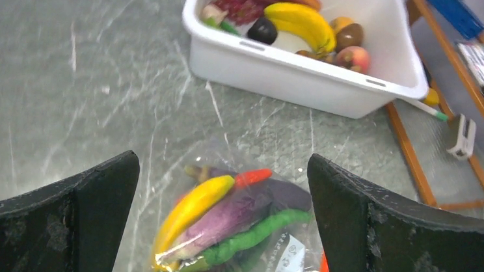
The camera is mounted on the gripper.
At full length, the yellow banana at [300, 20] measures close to 16.3cm.
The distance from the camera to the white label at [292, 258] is 37.5cm.
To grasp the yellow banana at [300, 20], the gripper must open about 6.7cm.
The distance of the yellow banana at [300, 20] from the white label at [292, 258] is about 47.6cm.
